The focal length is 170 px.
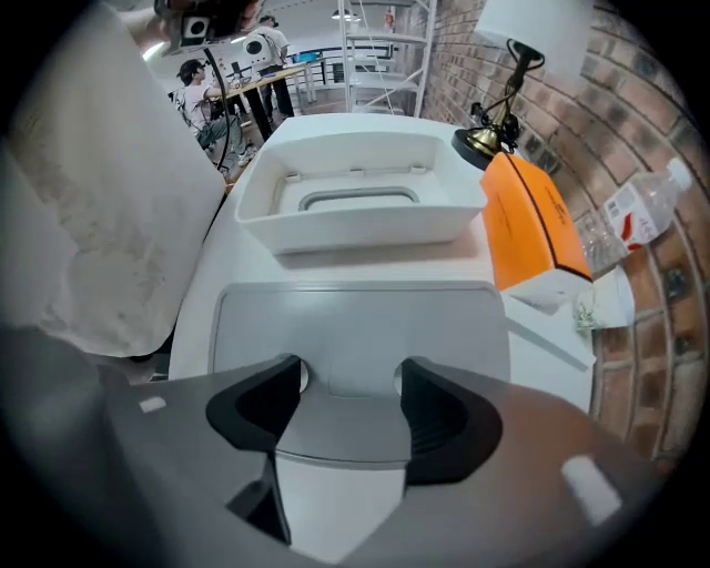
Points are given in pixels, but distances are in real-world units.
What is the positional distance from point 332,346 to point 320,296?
4.4cm

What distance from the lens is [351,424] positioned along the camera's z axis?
0.344 feet

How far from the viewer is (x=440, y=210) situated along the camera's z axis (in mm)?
118

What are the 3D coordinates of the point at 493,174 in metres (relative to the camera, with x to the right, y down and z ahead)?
(0.162, -0.124, 0.145)

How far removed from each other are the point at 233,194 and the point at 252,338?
0.240m

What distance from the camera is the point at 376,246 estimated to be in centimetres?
16.5

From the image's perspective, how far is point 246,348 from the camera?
0.130m

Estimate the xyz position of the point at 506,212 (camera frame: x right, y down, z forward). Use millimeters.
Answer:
(150, -68, 127)

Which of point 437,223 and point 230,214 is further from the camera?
point 230,214

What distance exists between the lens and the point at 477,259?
0.153m

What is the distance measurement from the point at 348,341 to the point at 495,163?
9.84 inches

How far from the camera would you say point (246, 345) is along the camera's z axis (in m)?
0.131

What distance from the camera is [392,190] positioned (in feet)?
0.621

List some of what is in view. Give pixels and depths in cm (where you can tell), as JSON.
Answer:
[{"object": "grey lid", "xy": [355, 317], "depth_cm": 13.6}, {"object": "white box", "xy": [366, 227], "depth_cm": 13.8}, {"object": "clear bottle", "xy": [648, 216]}, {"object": "orange carton", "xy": [528, 227]}]

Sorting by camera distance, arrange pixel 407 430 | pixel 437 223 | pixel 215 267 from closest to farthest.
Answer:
pixel 407 430 < pixel 437 223 < pixel 215 267

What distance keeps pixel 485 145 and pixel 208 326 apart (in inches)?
18.78

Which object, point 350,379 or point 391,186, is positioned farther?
point 391,186

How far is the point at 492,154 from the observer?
19.4 cm
